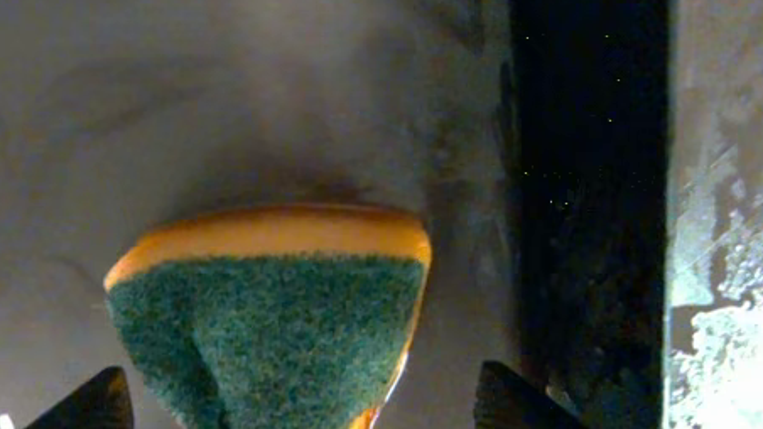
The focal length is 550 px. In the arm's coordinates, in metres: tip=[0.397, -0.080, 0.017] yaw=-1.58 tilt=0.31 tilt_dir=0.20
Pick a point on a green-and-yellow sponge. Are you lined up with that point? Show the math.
Green-and-yellow sponge: at (270, 336)
Where the gripper would land: (304, 386)
Offset right in the picture ≈ -0.006 m
Offset up in the picture ≈ 0.009 m
Picture right, in the arm's axes = (cos(yaw), sin(yaw)) = (cos(-1.58), sin(-1.58)) = (-0.009, -1.000)
Picture up, in the arm's axes = (-sin(yaw), cos(yaw)) = (1.000, -0.009)
Move = offset right × picture right + offset up × picture up = -0.006 × (-0.009, -1.000) + 0.009 × (1.000, -0.009) = (0.009, 0.006) m
New position = tip + move = (0.397, -0.080) + (0.009, 0.006) = (0.406, -0.074) m
Length of the move = √(0.009² + 0.006²) = 0.011 m
Lined up (within 0.02 m)? 0.011 < 0.02, so yes
